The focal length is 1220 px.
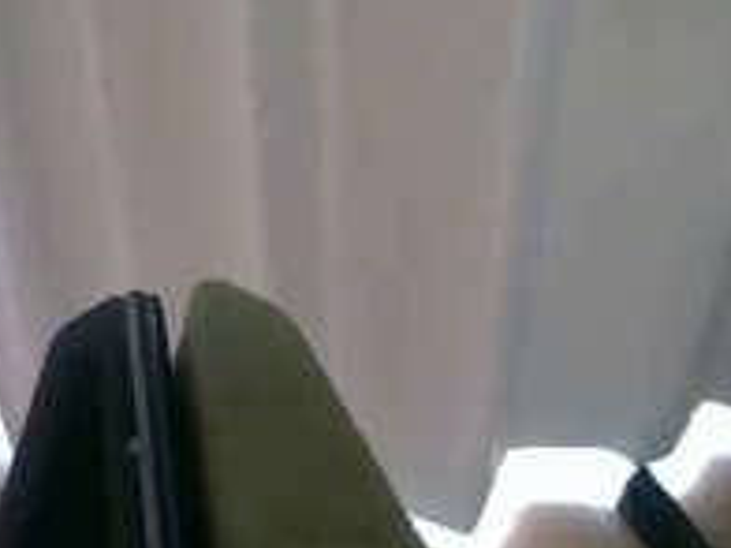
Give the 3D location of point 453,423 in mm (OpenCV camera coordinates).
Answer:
(69, 129, 1077)

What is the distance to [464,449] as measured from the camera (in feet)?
3.61

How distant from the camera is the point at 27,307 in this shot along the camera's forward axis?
2.720ft

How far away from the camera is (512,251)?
988 millimetres

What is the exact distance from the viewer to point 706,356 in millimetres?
1156

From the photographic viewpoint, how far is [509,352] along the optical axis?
1.06 m

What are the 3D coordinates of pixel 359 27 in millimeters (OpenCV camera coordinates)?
(-9, -158, 830)

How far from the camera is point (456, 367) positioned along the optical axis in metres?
1.04

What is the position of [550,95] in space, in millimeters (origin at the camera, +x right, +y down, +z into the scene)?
(119, -122, 914)

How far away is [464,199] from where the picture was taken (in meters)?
0.93

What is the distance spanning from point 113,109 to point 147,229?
94 millimetres

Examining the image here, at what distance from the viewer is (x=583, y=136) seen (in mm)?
956

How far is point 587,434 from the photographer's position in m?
1.18

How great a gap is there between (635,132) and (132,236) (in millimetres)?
379
